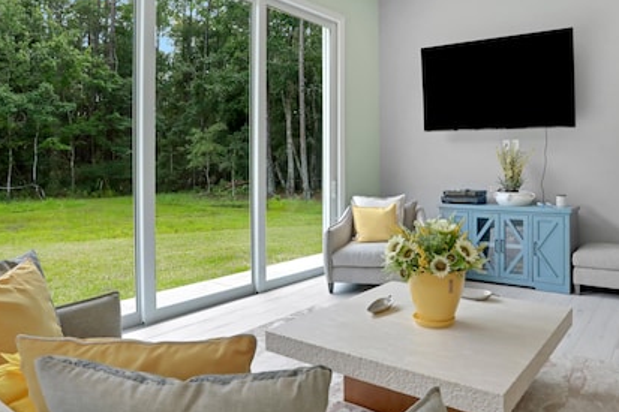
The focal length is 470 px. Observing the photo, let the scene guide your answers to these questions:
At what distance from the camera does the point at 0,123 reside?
2.96 meters

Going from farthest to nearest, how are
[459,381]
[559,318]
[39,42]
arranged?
1. [39,42]
2. [559,318]
3. [459,381]

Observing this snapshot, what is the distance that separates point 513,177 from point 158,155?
3.14 metres

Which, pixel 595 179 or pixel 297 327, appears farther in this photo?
pixel 595 179

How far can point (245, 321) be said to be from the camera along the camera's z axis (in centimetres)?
358

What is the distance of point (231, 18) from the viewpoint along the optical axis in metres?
4.04

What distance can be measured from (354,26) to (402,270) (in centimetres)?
376

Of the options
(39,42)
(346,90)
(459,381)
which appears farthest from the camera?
(346,90)

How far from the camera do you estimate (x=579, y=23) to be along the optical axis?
13.2ft

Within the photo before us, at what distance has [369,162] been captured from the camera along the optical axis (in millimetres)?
5389

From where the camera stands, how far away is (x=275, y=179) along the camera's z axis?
446cm

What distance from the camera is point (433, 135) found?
200 inches

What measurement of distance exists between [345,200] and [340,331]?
300cm

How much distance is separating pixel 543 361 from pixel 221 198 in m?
2.89

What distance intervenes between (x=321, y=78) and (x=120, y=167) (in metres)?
2.28

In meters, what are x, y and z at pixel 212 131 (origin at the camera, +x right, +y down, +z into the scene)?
(-0.78, -0.63, 4.01)

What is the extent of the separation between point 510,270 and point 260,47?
3046mm

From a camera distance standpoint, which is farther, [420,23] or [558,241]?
[420,23]

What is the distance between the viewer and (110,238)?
11.5 ft

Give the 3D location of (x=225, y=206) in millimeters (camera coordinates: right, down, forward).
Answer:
(-684, -14, 4160)

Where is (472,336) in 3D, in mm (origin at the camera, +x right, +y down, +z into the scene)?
(703, 554, 2005)

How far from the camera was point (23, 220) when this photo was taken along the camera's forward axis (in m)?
3.11

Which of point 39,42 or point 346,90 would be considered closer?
point 39,42
